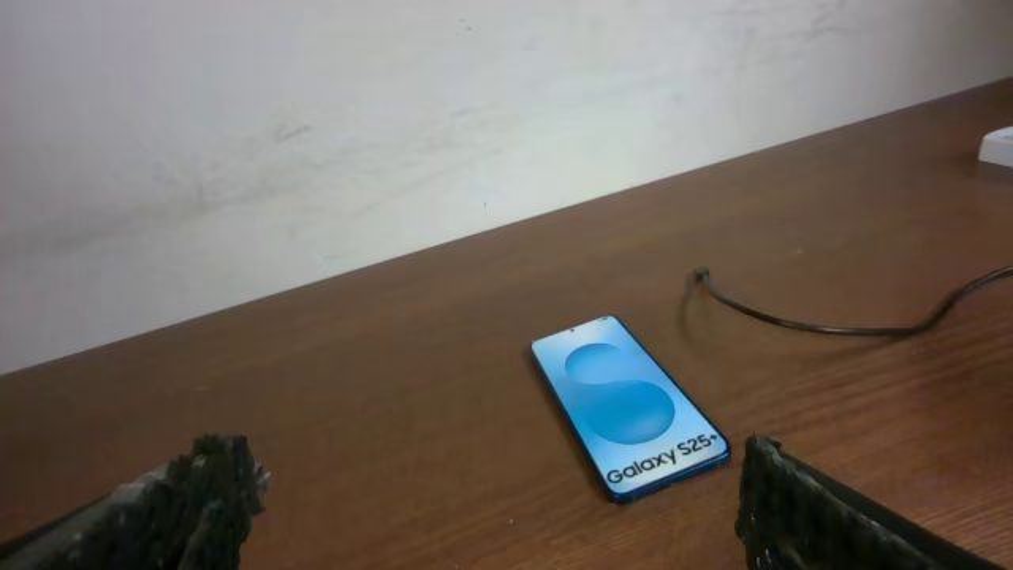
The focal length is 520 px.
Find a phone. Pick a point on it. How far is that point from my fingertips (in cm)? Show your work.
Where the fingertips would meet: pixel (502, 468), depth: about 9.5 cm
Phone: pixel (652, 440), depth: about 30.1 cm
Forward = object depth - fingertip depth = 30.1 - 9.5 = 20.6 cm
Right of the fingertips: about 8.6 cm
Down from the fingertips: about 5.7 cm
Total distance = sqrt(forward^2 + right^2 + down^2) = sqrt(20.6^2 + 8.6^2 + 5.7^2) = 23.0 cm
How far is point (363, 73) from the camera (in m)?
0.526
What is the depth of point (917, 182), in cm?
52.1
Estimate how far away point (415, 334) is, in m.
0.465
